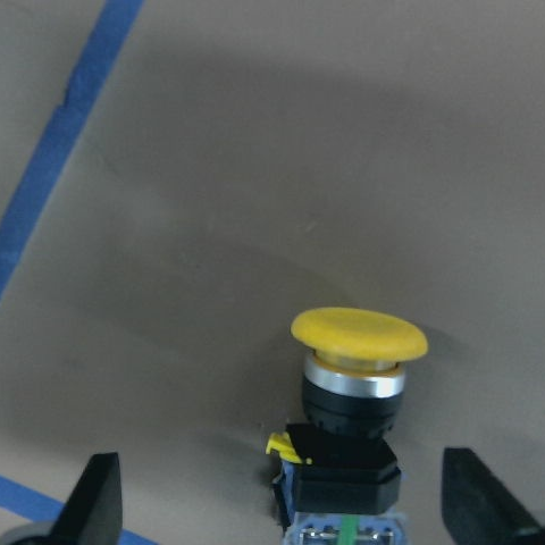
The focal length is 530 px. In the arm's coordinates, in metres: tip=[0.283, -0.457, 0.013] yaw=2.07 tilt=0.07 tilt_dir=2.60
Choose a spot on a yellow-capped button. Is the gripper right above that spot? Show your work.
Yellow-capped button: at (342, 334)
Where the gripper would land: (276, 463)
Error right in the image ≈ 0.016 m
Error up in the image ≈ 0.042 m
Image right, in the arm's axes = (cos(yaw), sin(yaw)) = (cos(2.07), sin(2.07)) = (-0.479, 0.878)
Image up, in the arm's axes = (-sin(yaw), cos(yaw)) = (-0.878, -0.479)
Move = error right × image right + error up × image up = 0.016 × (-0.479, 0.878) + 0.042 × (-0.878, -0.479) = (-0.045, -0.006) m
Goal = tip + move = (0.283, -0.457) + (-0.045, -0.006) = (0.238, -0.463) m
Distance to move = √((-0.045)² + (-0.006)²) = 0.045 m
Lined up (within 0.02 m)? 0.045 ≥ 0.02, so no
